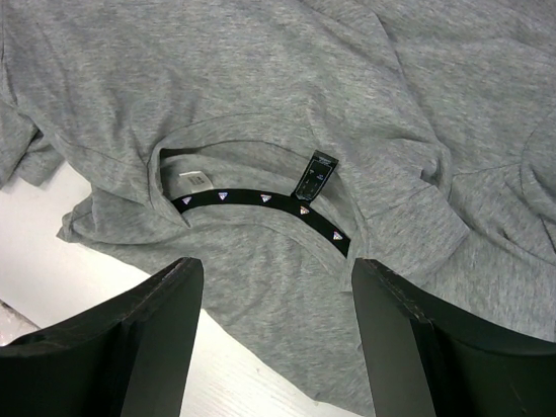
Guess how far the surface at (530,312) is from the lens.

The depth is 24.7 centimetres.

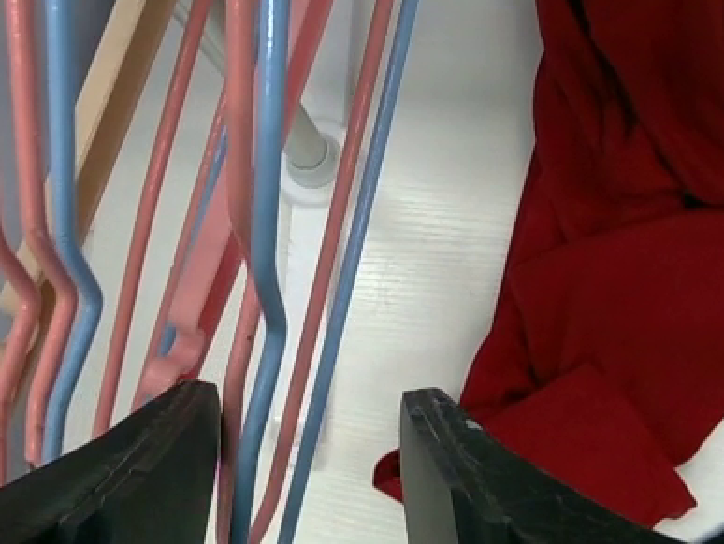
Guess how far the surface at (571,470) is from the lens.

The depth is 38.4 centimetres.

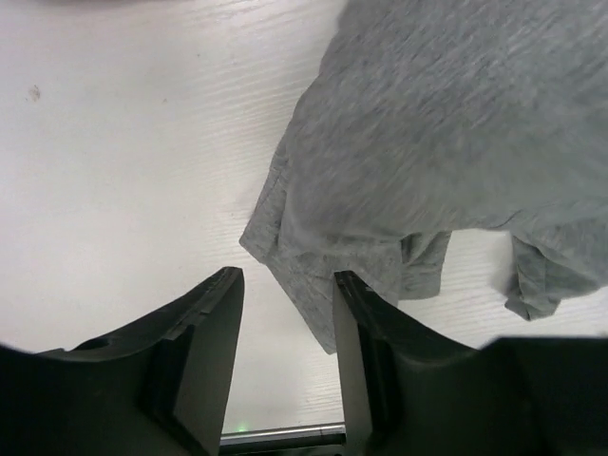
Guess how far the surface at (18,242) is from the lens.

The depth is 24.8 centimetres.

